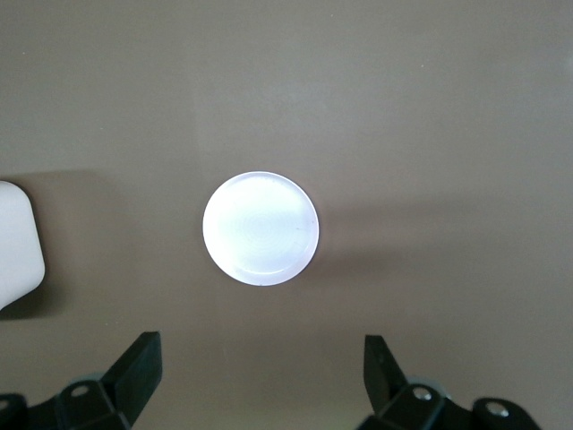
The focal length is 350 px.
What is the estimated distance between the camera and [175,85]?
535mm

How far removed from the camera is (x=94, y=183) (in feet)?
1.892

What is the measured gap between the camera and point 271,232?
0.560 meters

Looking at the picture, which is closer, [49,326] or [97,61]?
[97,61]

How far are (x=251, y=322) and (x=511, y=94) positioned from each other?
537 millimetres

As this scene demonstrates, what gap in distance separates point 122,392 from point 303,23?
20.53 inches

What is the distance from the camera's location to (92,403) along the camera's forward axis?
101mm

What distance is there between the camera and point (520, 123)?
500 millimetres

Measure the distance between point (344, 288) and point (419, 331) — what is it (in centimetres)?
14.5

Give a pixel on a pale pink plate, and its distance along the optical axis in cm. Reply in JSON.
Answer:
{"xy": [260, 229], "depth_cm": 56.1}

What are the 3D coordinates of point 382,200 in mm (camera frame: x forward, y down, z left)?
(539, -25, -146)

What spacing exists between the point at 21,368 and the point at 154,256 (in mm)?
367

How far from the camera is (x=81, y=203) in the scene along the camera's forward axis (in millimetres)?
586

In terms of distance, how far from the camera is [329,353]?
593 millimetres

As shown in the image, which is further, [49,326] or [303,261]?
[49,326]

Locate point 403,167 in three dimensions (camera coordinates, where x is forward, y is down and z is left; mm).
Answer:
(527, -75, -174)

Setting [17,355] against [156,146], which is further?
[17,355]

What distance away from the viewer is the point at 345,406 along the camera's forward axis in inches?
23.95
